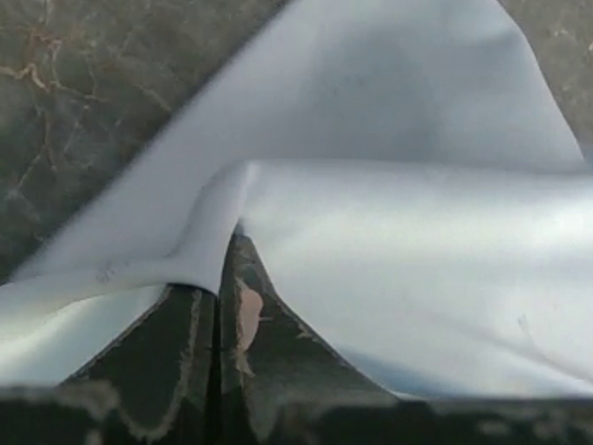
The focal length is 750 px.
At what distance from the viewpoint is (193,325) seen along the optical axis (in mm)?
99

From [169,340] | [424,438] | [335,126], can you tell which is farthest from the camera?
[335,126]

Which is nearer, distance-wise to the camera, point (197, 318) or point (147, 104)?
point (197, 318)

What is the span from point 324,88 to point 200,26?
6.8 centimetres

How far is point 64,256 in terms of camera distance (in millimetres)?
318

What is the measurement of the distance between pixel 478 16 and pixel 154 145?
0.597 feet

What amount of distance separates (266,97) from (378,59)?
2.42 inches

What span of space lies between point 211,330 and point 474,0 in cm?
33.2

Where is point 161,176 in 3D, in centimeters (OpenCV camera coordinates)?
(-6.1, -2.1, 33.2)

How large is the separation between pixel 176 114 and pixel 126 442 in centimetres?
30.8

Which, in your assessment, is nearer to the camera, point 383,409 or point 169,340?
point 383,409

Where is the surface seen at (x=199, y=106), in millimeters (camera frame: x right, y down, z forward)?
(-45, -54, 339)

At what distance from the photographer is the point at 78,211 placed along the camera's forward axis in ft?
1.073

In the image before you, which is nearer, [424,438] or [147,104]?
[424,438]

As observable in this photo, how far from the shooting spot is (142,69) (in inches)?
12.76

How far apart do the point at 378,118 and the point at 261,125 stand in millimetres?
58

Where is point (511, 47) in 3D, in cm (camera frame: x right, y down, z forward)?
(10.9, -9.0, 38.6)

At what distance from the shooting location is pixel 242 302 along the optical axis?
0.353 feet

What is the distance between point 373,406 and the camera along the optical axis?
35 millimetres

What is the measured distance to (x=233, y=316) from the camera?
0.338 feet

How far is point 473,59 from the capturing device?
0.380 metres

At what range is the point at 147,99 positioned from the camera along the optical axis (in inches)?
12.96

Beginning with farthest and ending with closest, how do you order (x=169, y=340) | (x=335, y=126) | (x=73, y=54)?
(x=335, y=126) > (x=73, y=54) > (x=169, y=340)
